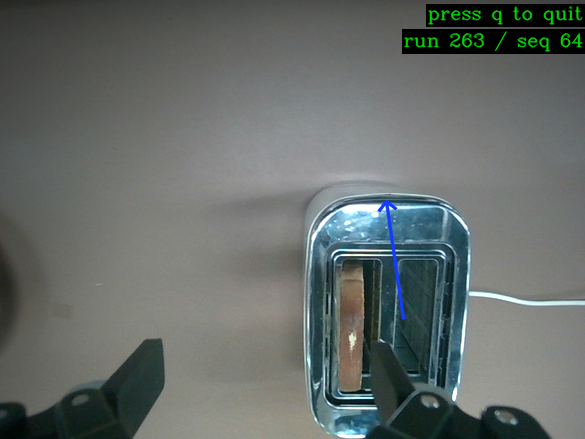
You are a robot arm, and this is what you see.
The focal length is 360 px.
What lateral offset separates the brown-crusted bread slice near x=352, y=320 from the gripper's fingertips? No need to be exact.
6 centimetres to the right
